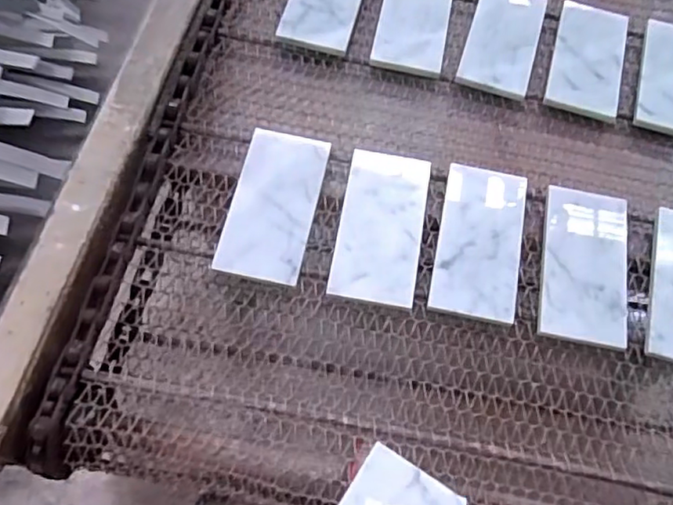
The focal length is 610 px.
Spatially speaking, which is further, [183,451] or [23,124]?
[23,124]

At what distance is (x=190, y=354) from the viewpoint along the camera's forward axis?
1.736 feet

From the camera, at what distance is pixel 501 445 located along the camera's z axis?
50.2cm

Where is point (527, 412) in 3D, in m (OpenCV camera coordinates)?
(0.166, 0.138, 0.522)

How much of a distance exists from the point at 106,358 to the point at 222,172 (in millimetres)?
210

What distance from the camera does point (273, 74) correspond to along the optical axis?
675mm

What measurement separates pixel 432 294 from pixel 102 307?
0.959ft

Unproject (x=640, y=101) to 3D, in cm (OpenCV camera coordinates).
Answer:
(34.0, -16.8, 67.1)

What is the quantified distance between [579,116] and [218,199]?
1.327ft

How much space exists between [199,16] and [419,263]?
1.247 feet

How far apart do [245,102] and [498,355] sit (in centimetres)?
36.7

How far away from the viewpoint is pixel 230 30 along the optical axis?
0.693 metres

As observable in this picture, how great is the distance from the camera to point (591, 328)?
1.773 ft

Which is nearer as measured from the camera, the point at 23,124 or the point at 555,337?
the point at 555,337

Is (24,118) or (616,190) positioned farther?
(24,118)

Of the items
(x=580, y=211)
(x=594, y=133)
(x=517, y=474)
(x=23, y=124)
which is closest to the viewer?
(x=517, y=474)

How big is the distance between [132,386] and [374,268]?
23.0 cm

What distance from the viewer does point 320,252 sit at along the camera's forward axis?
57.9 cm

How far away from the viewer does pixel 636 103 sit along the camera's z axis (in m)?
0.672

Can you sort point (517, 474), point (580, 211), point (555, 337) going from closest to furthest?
point (517, 474)
point (555, 337)
point (580, 211)

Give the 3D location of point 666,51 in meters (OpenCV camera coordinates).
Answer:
(0.384, -0.234, 0.699)

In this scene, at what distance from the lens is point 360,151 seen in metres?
0.617

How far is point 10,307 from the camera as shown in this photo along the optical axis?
53.4 cm
